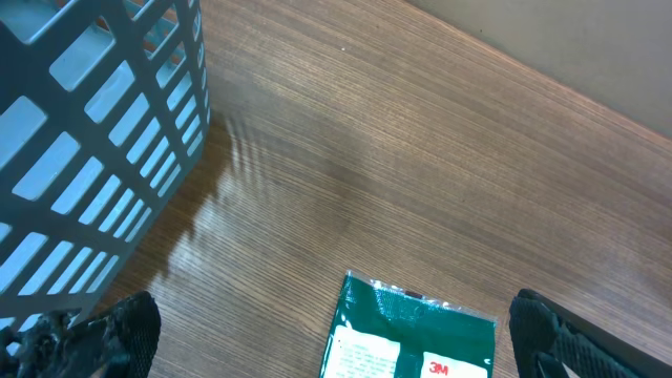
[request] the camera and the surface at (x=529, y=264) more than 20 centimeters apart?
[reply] yes
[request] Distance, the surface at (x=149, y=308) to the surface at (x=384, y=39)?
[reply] roughly 38.0 centimeters
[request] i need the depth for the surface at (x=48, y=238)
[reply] roughly 14.4 centimeters
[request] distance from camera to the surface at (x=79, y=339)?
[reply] roughly 6.8 centimeters
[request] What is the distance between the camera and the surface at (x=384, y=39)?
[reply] roughly 39.2 centimeters
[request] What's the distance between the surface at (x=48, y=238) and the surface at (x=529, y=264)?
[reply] roughly 35.9 centimeters
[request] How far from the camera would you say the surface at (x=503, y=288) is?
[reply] roughly 31.1 centimeters
